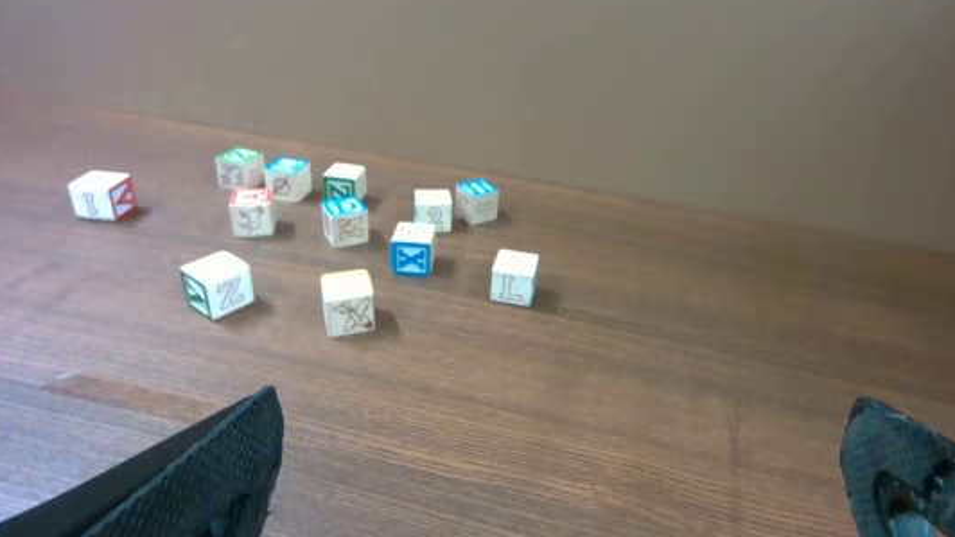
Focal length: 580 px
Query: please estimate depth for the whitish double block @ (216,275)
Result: 14.6 inches.
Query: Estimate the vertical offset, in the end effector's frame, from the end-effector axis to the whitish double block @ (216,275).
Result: Down: 4.7 inches.
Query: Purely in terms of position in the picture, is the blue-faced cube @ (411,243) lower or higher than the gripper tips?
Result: Higher.
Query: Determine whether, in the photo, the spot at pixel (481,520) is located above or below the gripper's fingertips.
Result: Below.
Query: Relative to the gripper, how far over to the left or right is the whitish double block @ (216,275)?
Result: Left: 8.9 inches.
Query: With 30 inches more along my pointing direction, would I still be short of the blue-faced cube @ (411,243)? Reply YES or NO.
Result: NO.
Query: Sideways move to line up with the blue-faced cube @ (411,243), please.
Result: Left: 4.6 inches.
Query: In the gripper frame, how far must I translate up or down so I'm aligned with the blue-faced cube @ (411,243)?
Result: Down: 5.3 inches.
